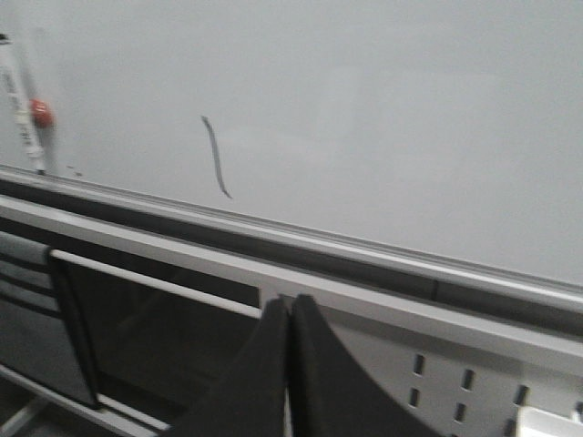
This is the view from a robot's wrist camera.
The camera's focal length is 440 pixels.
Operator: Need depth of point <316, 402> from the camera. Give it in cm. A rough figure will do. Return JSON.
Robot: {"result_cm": 7}
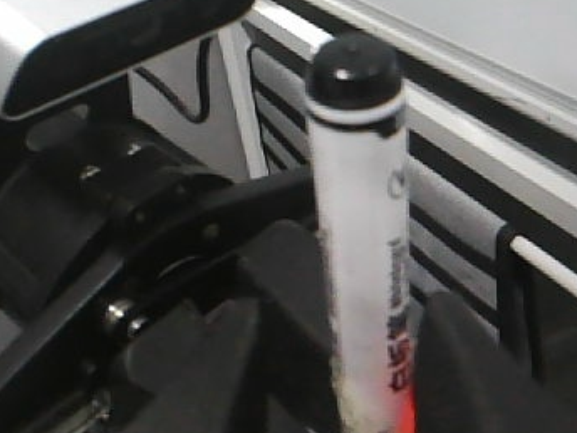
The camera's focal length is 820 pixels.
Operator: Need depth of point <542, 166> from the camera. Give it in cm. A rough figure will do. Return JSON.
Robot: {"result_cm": 42}
